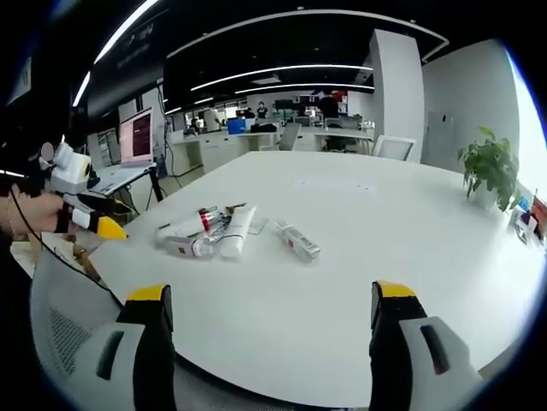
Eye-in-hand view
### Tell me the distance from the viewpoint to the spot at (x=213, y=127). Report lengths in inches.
~186.6 inches

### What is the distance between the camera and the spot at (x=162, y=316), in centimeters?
~6.5 centimeters

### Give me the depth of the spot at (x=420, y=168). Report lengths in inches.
~31.2 inches

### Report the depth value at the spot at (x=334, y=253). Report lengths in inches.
~12.6 inches

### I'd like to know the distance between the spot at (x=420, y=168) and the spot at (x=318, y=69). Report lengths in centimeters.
~599.0 centimeters

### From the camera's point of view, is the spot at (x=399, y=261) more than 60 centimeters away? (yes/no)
no

